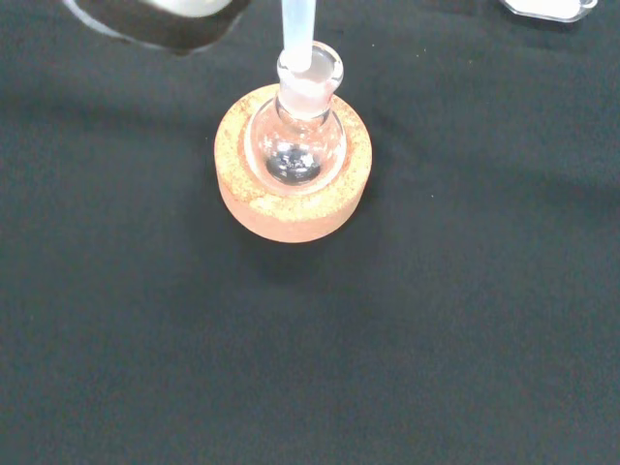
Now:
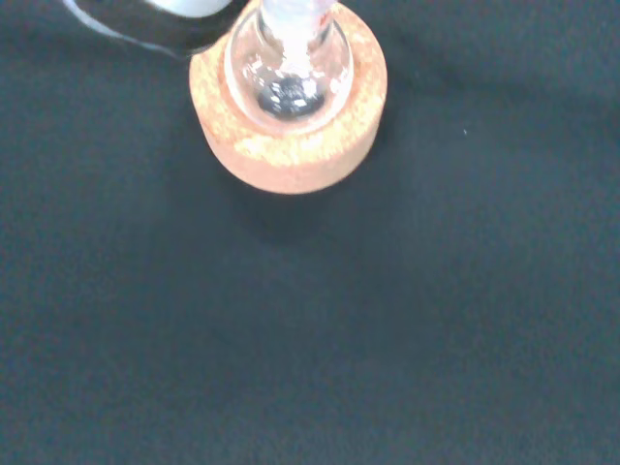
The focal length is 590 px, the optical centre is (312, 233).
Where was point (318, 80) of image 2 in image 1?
[317, 153]
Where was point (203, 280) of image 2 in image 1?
[219, 312]
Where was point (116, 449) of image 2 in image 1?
[144, 452]
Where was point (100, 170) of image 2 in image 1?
[134, 219]
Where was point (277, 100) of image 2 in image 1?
[284, 168]
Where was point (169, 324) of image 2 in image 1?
[189, 348]
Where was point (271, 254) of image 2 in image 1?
[275, 292]
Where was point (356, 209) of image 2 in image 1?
[344, 256]
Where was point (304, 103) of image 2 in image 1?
[306, 170]
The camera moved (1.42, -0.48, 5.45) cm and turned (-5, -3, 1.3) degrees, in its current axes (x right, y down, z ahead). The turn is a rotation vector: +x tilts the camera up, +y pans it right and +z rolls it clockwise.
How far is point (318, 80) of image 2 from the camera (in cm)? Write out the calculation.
In image 1: (317, 153)
Lens distortion: small
Corrected for the turn = (317, 153) rotated by (5, 3, -1.3) degrees = (346, 99)
Disparity in x = 346 − 318 = 28 px
Pixels from centre = 346 − 312 = 34 px
Depth = (focal length × move right − pixels from centre × move ahead) ÷ disparity = (590 × 1.42 − 34 × 5.45) ÷ 28 = (837.8 − 185.3) ÷ 28 = 652.5 ÷ 28 = 23.3 cm
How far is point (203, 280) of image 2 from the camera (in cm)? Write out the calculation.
In image 1: (219, 312)
Lens distortion: small
Corrected for the turn = (219, 312) rotated by (5, 3, -1.3) degrees = (252, 261)
Disparity in x = 252 − 203 = 49 px
Pixels from centre = 252 − 312 = -60 px
Depth = (focal length × move right − pixels from centre × move ahead) ÷ disparity = (590 × 1.42 − (-60) × 5.45) ÷ 49 = (837.8 − (-327)) ÷ 49 = 1164.8 ÷ 49 = 23.8 cm
